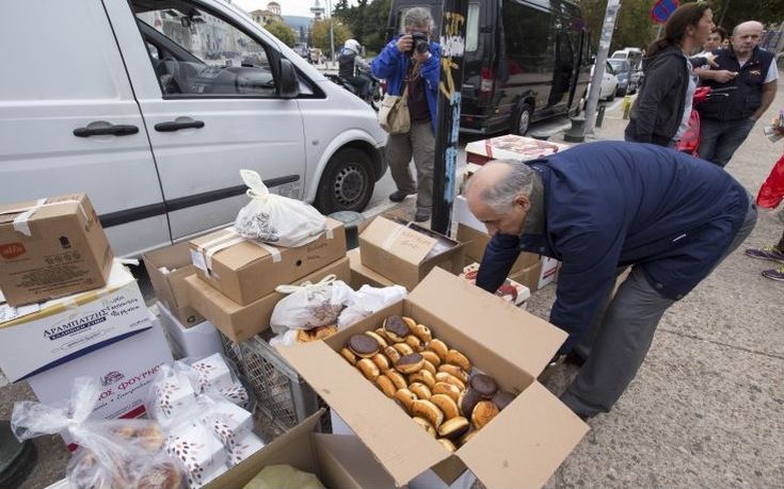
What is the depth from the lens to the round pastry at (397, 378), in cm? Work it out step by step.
Opposite edges: (389, 369), (405, 388)
Physical span across the view ≈ 9.8 cm
Span in the image = √((405 - 389)² + (388 - 369)²) = 25 px
Focal length ≈ 400 px
Depth = focal length · physical span / span in the image = 400 · 9.8 / 25 = 156.8 cm
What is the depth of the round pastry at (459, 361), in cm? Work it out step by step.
Opposite edges: (445, 356), (471, 367)
Physical span across the view ≈ 11.7 cm
Span in the image = √((471 - 445)² + (367 - 356)²) = 28 px
Depth = focal length · physical span / span in the image = 400 · 11.7 / 28 = 167.1 cm
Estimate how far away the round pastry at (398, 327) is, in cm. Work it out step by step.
Opposite edges: (387, 317), (405, 338)
Physical span across the view ≈ 12.2 cm
Span in the image = √((405 - 387)² + (338 - 317)²) = 28 px
Depth = focal length · physical span / span in the image = 400 · 12.2 / 28 = 174.3 cm
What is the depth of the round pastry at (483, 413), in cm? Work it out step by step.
Opposite edges: (472, 425), (495, 403)
Physical span across the view ≈ 11.3 cm
Span in the image = √((495 - 472)² + (425 - 403)²) = 32 px
Depth = focal length · physical span / span in the image = 400 · 11.3 / 32 = 141.2 cm
